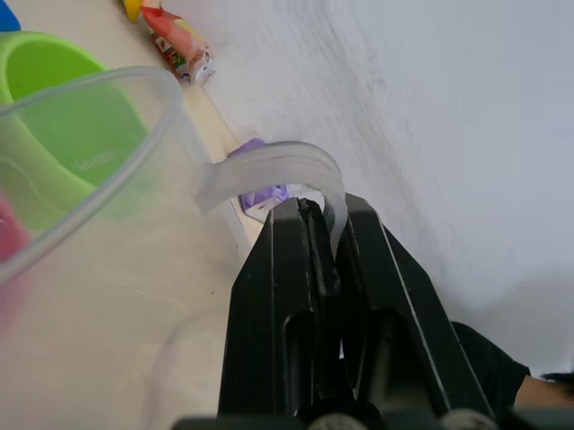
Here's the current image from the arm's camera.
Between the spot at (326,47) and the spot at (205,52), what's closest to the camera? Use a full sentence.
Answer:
Looking at the spot at (326,47) and the spot at (205,52), what sits nearer the lens is the spot at (205,52).
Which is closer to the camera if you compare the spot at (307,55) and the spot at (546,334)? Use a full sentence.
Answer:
Between the spot at (307,55) and the spot at (546,334), the lens is nearest to the spot at (307,55).
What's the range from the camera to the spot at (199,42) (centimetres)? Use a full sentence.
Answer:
The z-distance from the camera to the spot at (199,42) is 49.4cm.
